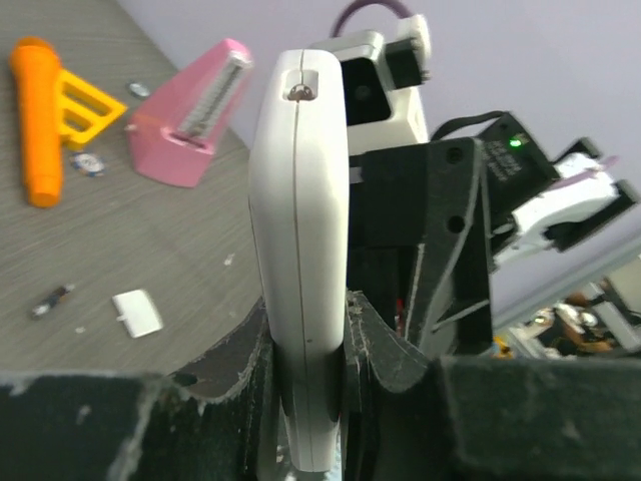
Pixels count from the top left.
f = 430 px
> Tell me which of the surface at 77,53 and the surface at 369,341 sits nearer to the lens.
the surface at 369,341
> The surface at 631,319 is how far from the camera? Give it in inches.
about 35 inches
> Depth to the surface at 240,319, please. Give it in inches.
about 22 inches
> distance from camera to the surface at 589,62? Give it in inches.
about 27 inches
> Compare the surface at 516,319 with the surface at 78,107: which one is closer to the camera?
the surface at 78,107
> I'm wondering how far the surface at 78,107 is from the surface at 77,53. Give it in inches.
about 6 inches
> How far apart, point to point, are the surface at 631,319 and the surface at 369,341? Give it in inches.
about 40 inches
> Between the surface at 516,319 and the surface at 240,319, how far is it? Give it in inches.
about 22 inches
